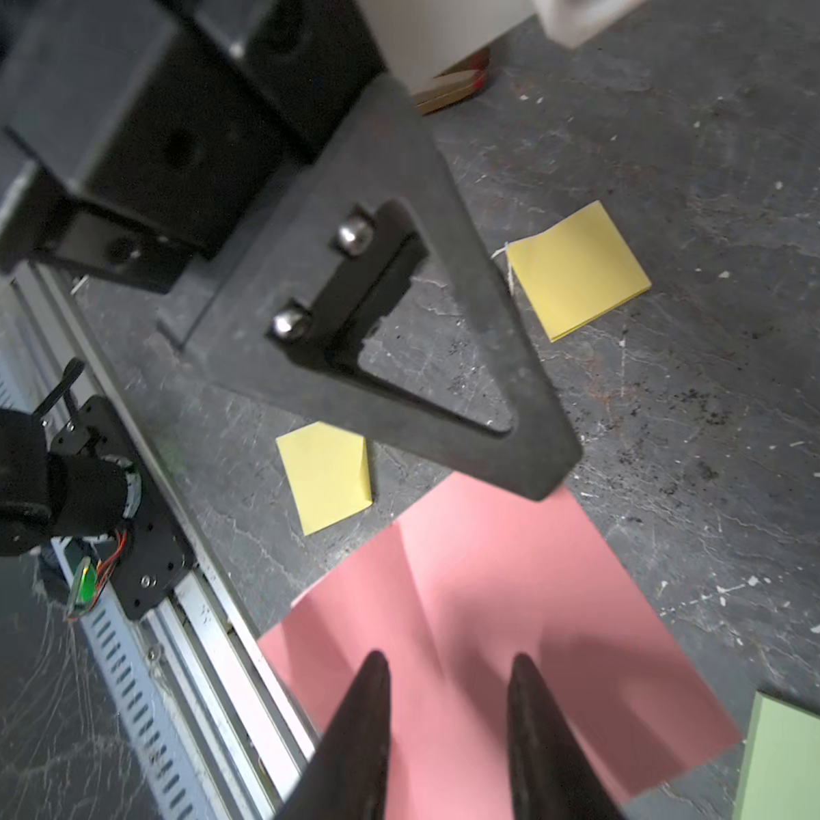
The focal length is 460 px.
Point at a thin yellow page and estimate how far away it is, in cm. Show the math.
Position in the image: (575, 266)
Opposite edges: (527, 295), (625, 241)
Apparent size = √((625 − 527)² + (295 − 241)²) = 112 px
Actual size ≈ 7.9 cm
Distance = focal length × actual size ÷ apparent size = 460 × 7.9 ÷ 112 = 32.4 cm
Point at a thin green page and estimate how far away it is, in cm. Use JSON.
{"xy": [816, 773], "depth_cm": 23.9}
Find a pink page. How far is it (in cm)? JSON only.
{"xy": [493, 576], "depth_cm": 10.5}
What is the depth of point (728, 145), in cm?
33.0
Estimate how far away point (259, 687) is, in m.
0.343
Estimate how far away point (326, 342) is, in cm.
10.6
